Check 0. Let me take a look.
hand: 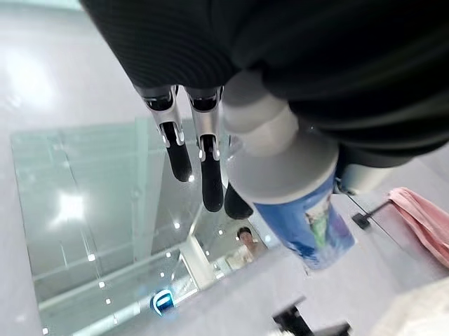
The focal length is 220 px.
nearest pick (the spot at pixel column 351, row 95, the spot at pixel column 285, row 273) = the spot at pixel column 351, row 95
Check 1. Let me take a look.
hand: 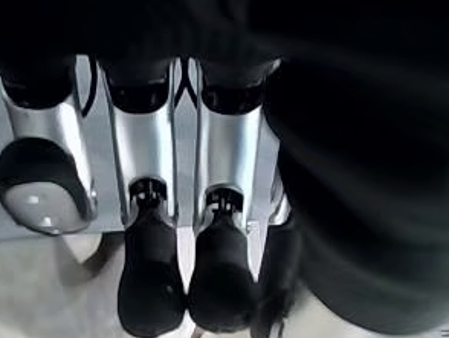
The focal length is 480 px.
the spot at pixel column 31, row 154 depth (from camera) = 104 millimeters
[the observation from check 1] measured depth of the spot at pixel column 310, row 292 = 83 millimeters
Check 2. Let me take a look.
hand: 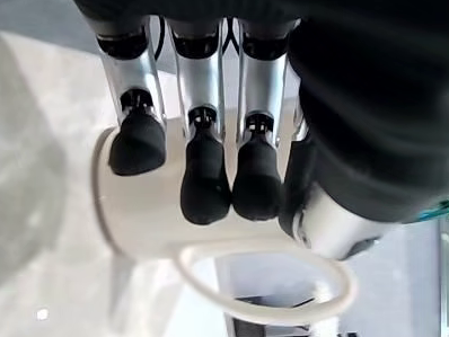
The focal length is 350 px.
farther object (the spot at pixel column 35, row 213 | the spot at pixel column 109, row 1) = the spot at pixel column 35, row 213
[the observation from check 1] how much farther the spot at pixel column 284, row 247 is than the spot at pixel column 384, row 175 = 47 millimeters
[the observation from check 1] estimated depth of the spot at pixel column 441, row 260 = 65 millimeters
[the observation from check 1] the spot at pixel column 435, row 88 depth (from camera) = 52 millimeters
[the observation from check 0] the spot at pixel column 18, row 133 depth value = 524 millimeters
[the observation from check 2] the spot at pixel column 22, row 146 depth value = 128 millimeters
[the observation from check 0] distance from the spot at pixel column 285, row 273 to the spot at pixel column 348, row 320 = 173 millimeters
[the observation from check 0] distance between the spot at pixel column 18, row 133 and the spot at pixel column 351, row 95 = 723 millimeters
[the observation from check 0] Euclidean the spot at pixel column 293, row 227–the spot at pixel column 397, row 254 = 831 millimeters
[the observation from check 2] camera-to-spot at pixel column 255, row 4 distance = 65 millimeters
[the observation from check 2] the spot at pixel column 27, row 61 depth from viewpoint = 135 millimeters
